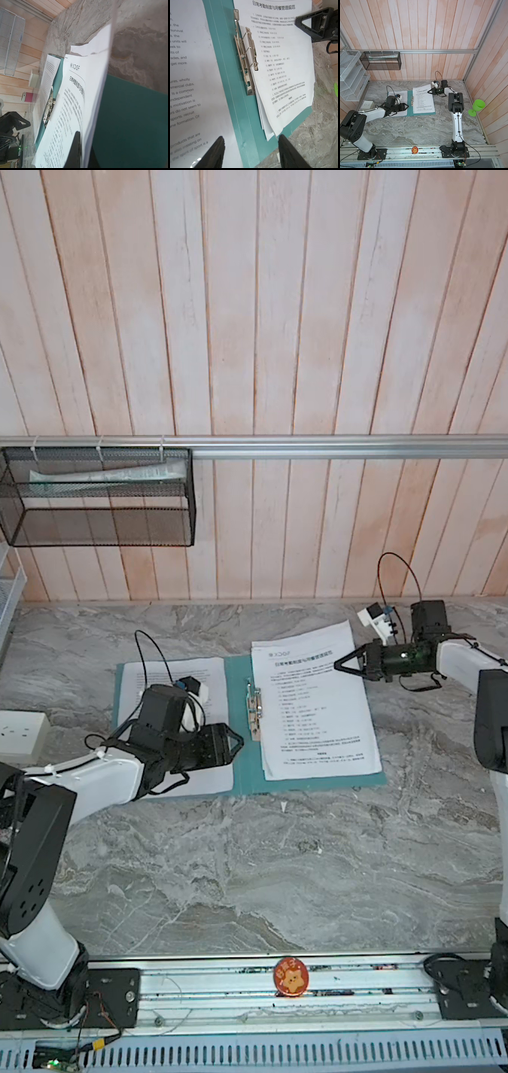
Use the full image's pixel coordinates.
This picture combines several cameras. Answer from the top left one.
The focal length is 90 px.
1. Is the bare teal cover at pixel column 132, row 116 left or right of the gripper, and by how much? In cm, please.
right 5.2
